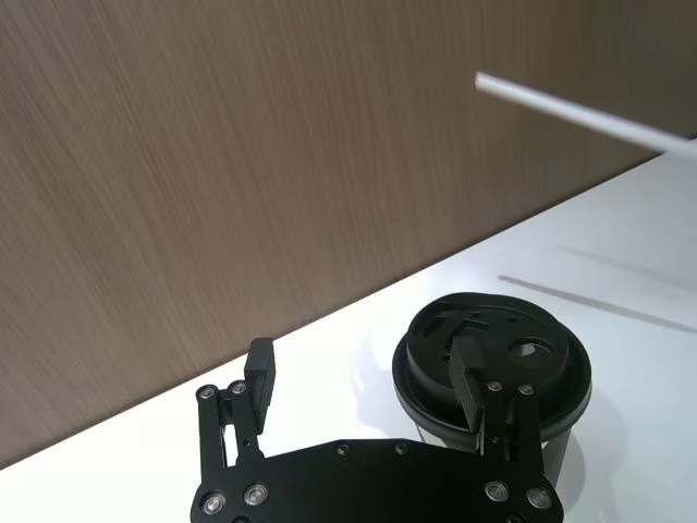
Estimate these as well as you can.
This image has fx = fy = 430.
the cup at [523, 349] depth estimate: 189 millimeters
the point at [429, 196] rearward offset from the point at [237, 132]: 105 millimeters
the point at [517, 16] distance to camera: 410 millimeters
the cup at [523, 349]–the point at [444, 129] distance: 287 millimeters
the point at [105, 308] → the point at [681, 128] length: 737 millimeters
farther-by the point at [683, 194] vs the point at [105, 308]: 140 millimeters
camera-nearest of the point at [681, 128] and the point at [444, 129]: the point at [444, 129]
the point at [237, 132] ↔ the point at [517, 16] distance: 294 millimeters
